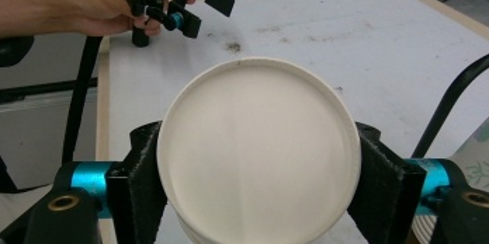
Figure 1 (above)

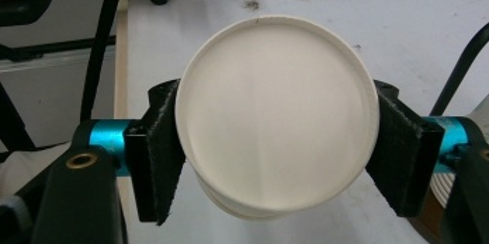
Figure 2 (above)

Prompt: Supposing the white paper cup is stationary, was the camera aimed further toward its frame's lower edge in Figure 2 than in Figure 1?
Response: yes

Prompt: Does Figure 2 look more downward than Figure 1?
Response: yes

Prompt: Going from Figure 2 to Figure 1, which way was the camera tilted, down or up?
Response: up

